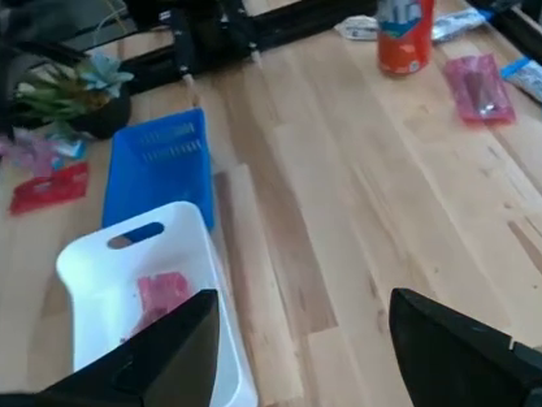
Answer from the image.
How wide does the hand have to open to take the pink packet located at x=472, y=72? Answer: Looks like 2.2 inches.
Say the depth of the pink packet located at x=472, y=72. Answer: Looks like 19.8 inches.
